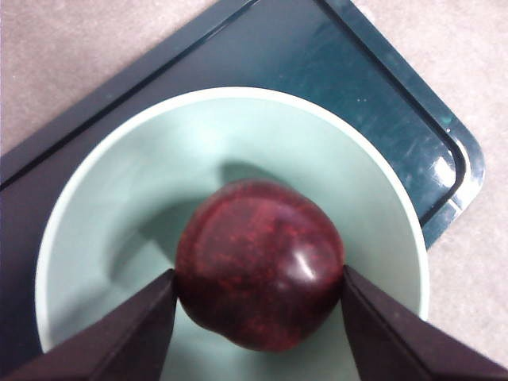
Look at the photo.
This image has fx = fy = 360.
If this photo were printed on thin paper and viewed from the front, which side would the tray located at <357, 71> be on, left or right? Right.
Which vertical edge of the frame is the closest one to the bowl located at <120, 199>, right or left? Left.
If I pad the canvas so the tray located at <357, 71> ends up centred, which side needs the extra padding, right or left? Right.
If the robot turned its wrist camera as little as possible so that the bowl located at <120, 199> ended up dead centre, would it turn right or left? Left.
